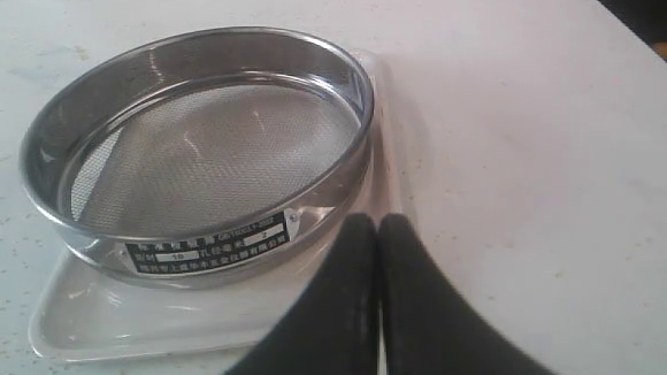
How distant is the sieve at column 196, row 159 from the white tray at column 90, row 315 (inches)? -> Roughly 4.7 inches in a straight line.
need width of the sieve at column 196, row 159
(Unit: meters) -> 0.189 meters, roughly.
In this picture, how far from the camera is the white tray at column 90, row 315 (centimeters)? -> Maybe 30.4 centimeters.
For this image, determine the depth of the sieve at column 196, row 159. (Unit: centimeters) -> About 39.3 centimeters from the camera.
